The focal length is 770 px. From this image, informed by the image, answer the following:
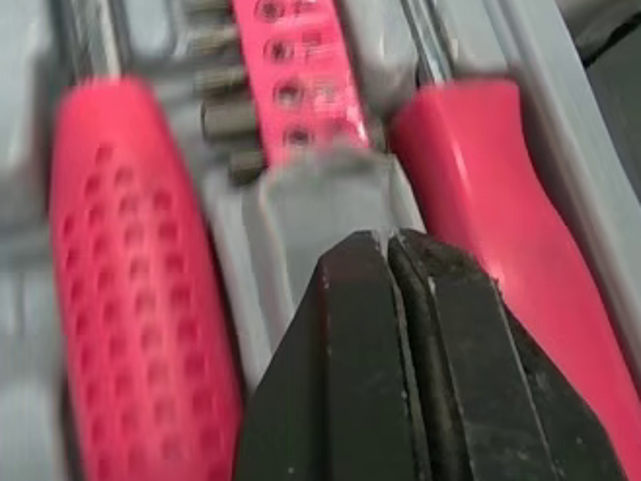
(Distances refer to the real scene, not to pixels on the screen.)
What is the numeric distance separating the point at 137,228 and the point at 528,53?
6.5 cm

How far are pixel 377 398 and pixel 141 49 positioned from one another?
3.18 inches

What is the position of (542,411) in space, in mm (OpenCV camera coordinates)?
(19, 14, 66)

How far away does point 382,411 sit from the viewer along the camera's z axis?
2.54 inches

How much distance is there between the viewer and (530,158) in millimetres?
118

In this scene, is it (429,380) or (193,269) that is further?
(193,269)

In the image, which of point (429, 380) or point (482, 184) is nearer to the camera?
point (429, 380)

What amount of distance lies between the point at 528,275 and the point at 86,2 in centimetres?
8.0

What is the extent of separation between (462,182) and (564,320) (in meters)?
0.02

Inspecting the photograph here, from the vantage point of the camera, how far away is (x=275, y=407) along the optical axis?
0.07 metres

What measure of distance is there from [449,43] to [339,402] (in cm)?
7.5

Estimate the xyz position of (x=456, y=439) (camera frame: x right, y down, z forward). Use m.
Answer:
(0.011, 0.016, 0.062)

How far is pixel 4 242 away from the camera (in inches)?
4.64

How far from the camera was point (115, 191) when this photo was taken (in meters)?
0.11

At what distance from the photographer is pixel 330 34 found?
0.392ft

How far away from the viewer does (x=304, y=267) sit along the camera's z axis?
107mm

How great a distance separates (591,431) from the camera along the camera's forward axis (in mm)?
66

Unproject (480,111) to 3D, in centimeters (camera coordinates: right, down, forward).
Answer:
(2.4, -1.9, 11.2)

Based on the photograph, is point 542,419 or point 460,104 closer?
point 542,419

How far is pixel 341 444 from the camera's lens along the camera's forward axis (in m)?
0.06
